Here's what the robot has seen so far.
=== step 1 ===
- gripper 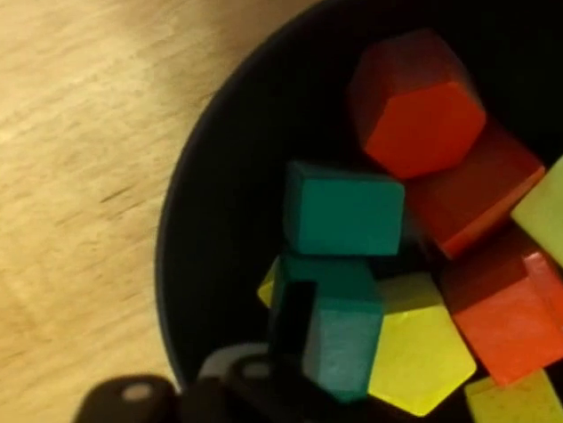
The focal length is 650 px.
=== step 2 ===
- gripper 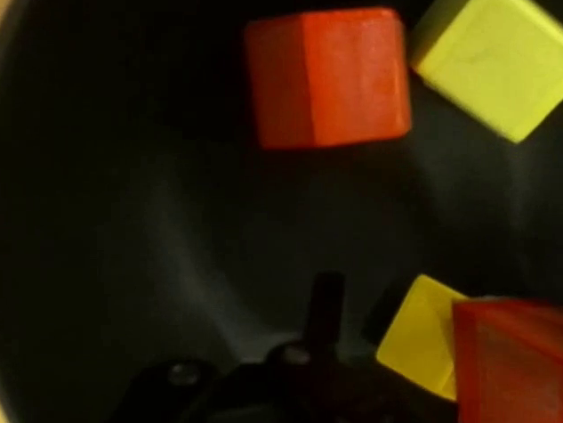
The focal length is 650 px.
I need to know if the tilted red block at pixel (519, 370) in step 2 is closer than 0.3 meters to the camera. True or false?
true
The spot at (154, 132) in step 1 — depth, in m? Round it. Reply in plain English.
The camera is 0.23 meters from the spot at (154, 132) in step 1.
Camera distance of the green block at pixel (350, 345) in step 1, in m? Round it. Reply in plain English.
It's roughly 0.18 meters from the lens.
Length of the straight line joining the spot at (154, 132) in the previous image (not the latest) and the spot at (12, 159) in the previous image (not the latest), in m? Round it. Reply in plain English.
Straight line: 0.05 meters.
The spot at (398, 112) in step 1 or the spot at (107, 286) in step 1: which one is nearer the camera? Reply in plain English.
The closer one is the spot at (398, 112) in step 1.
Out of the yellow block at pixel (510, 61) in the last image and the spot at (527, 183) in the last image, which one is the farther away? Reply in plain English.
The spot at (527, 183) in the last image.
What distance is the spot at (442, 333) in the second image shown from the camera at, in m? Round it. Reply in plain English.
Estimated at 0.18 meters.
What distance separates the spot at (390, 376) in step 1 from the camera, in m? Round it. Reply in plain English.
The camera is 0.21 meters from the spot at (390, 376) in step 1.
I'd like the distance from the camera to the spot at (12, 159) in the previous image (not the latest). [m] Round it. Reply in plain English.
I'd estimate 0.24 meters.
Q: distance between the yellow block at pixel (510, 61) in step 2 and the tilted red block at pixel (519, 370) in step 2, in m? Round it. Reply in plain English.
0.08 meters
